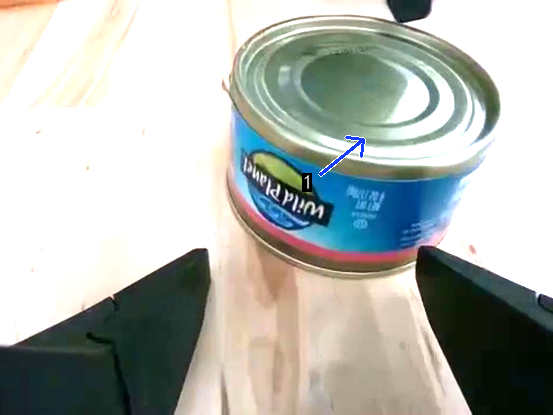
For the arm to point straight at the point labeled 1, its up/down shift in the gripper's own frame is 38 mm up.
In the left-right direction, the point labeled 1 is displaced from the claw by 9 mm right.
